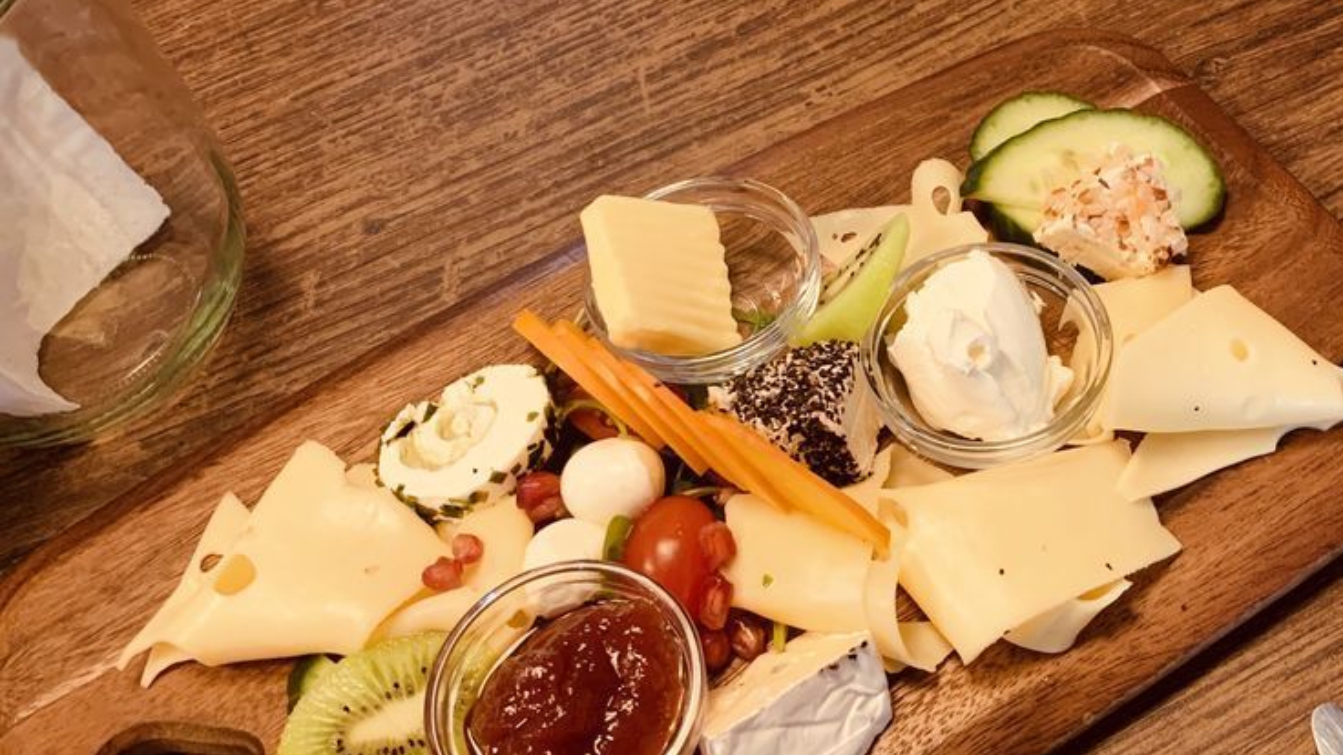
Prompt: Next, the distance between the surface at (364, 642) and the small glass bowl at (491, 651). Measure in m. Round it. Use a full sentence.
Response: The distance from the surface at (364, 642) to the small glass bowl at (491, 651) is 0.04 m.

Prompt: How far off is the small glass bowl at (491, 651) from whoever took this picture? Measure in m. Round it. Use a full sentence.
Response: The small glass bowl at (491, 651) has a depth from the camera of 0.70 m.

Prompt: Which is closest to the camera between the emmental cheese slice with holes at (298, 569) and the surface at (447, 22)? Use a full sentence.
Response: The nearer to the camera, of the emmental cheese slice with holes at (298, 569) and the surface at (447, 22), is the emmental cheese slice with holes at (298, 569).

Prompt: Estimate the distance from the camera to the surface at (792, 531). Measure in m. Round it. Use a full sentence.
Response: Judging by eye, the surface at (792, 531) is 0.70 m from the camera.

